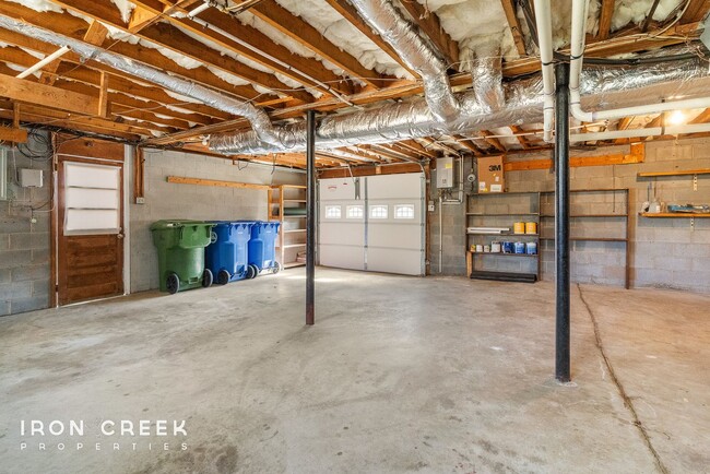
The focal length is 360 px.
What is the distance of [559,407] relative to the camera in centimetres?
213

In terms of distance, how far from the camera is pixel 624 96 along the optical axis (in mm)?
2537

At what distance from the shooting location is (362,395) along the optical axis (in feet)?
7.43

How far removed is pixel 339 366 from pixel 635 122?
4586 mm

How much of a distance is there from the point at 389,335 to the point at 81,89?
382cm

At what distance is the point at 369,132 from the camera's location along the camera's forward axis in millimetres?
3629

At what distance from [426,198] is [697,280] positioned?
4226 mm

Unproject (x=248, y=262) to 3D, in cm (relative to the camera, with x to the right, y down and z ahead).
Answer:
(-190, 46, 643)

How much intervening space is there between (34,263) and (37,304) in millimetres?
495

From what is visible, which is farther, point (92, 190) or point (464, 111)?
point (92, 190)

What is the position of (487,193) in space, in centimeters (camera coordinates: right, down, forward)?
(237, -77, 642)

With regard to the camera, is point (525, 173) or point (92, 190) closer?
point (92, 190)

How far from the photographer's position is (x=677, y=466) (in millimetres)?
1631

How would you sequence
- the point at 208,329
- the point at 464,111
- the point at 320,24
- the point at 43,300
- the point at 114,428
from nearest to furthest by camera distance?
the point at 114,428 → the point at 320,24 → the point at 464,111 → the point at 208,329 → the point at 43,300

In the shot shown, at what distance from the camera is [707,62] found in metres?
2.19

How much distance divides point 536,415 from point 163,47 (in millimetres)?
3333

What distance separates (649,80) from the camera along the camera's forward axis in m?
2.37

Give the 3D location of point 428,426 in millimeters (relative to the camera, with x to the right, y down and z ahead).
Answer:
(397, 1020, 1938)

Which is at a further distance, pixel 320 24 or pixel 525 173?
pixel 525 173

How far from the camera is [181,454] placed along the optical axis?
1706mm

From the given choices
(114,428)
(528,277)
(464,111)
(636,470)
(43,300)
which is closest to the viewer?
(636,470)

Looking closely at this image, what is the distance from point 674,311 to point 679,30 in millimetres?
3413

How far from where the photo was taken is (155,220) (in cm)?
555
